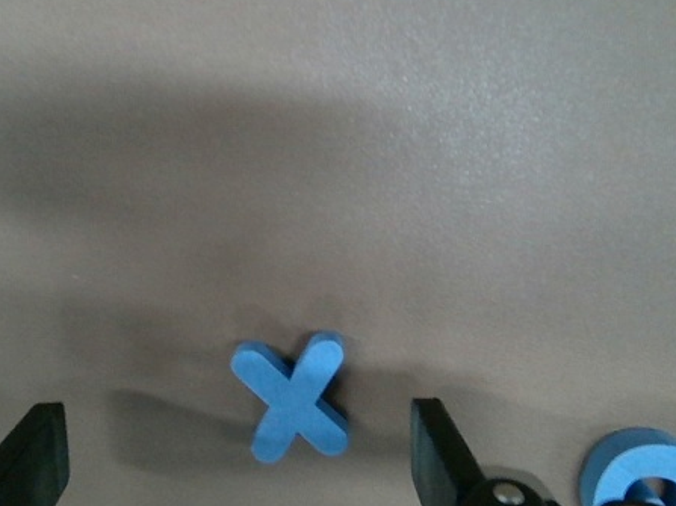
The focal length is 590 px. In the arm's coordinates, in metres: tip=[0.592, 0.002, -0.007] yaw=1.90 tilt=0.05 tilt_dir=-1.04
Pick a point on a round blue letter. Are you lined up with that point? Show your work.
Round blue letter: pixel (648, 488)
Spot straight below the gripper: (240, 410)
Offset right in the image ≈ 0.112 m
Offset up in the image ≈ -0.020 m
Image right, in the arm's axes = (cos(yaw), sin(yaw)) = (cos(1.90), sin(1.90)) = (-0.323, 0.946)
Image up, in the arm's axes = (-sin(yaw), cos(yaw)) = (-0.946, -0.323)
Move = offset right × image right + offset up × image up = 0.112 × (-0.323, 0.946) + (-0.020) × (-0.946, -0.323) = (-0.017, 0.112) m
Target = tip + move = (0.592, 0.002) + (-0.017, 0.112) = (0.575, 0.114) m
Distance to move = √((-0.017)² + 0.112²) = 0.113 m
Lined up (within 0.02 m)? 0.113 ≥ 0.02, so no
